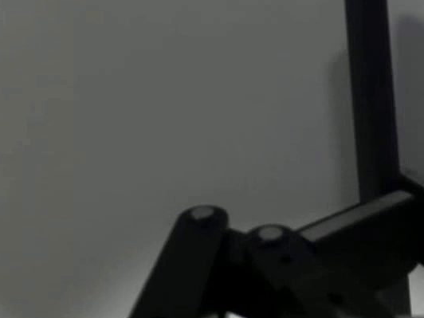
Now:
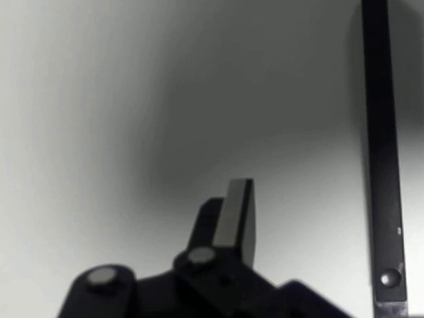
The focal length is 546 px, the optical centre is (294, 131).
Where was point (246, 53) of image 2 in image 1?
[86, 107]
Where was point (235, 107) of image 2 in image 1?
[85, 176]
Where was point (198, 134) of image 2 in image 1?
[43, 218]
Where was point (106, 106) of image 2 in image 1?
out of view
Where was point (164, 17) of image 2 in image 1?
out of view
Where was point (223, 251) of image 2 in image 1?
on the gripper
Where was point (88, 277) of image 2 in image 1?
on the gripper
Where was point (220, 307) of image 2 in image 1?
on the gripper
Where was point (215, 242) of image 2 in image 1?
on the gripper
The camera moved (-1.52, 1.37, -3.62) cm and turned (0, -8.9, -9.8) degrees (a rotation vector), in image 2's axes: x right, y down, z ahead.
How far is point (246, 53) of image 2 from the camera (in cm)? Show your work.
Match in image 1: (86, 107)
Lens distortion: small
Corrected for the turn = (86, 107) rotated by (0, 8.9, 9.8) degrees = (185, 82)
Disparity in x = 185 - 246 = -61 px
Pixels from centre = 185 - 294 = -109 px
Depth = (focal length * move right - pixels from centre * move ahead) / disparity = (546 * (-1.52) - (-109) * (-3.62)) / (-61) = (-829.92 - 394.58) / (-61) = -1224.5 / (-61) = 20.1 cm
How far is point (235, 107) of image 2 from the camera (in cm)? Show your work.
Match in image 1: (85, 176)
Lens distortion: small
Corrected for the turn = (85, 176) rotated by (0, 8.9, 9.8) degrees = (173, 146)
Disparity in x = 173 - 235 = -62 px
Pixels from centre = 173 - 294 = -121 px
Depth = (focal length * move right - pixels from centre * move ahead) / disparity = (546 * (-1.52) - (-121) * (-3.62)) / (-62) = (-829.92 - 438.02) / (-62) = -1267.94 / (-62) = 20.5 cm
